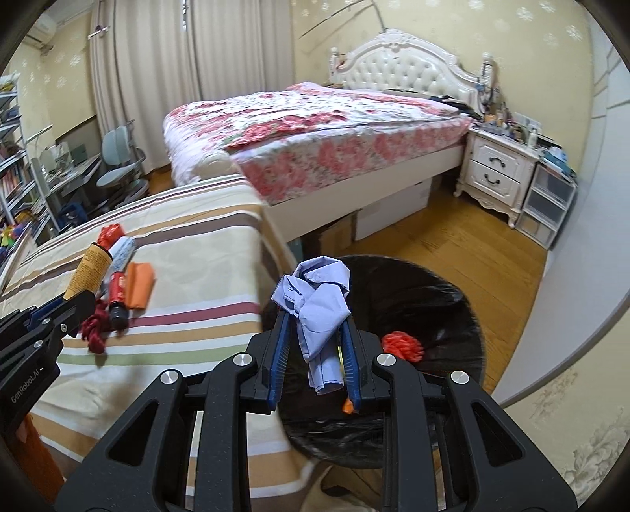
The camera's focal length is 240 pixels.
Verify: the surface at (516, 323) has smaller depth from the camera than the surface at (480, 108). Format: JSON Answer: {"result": true}
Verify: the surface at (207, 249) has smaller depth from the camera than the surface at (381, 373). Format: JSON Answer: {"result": false}
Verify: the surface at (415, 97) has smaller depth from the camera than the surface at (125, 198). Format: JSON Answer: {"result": true}
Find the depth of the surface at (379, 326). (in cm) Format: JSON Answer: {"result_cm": 37.4}
